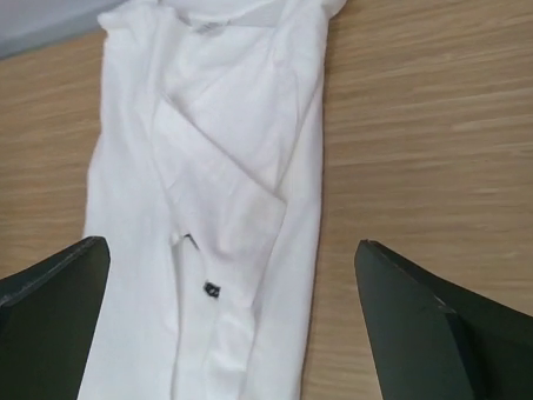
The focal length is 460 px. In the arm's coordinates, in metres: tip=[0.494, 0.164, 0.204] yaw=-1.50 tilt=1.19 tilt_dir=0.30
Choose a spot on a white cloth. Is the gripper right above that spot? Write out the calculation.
White cloth: pixel (205, 171)
Where the gripper would land: (368, 286)
Error right in the image ≈ -0.126 m
Error up in the image ≈ 0.097 m
Image right, in the arm's axes = (cos(yaw), sin(yaw)) = (cos(-1.50), sin(-1.50)) = (0.071, -0.997)
Image up, in the arm's axes = (-sin(yaw), cos(yaw)) = (0.997, 0.071)
Move = error right · image right + error up · image up = -0.126 · (0.071, -0.997) + 0.097 · (0.997, 0.071) = (0.088, 0.133) m
New position = tip + move = (0.494, 0.164) + (0.088, 0.133) = (0.582, 0.297) m
Distance to move = √(0.088² + 0.133²) = 0.159 m
Lined up (within 0.02 m)? 0.159 ≥ 0.02, so no
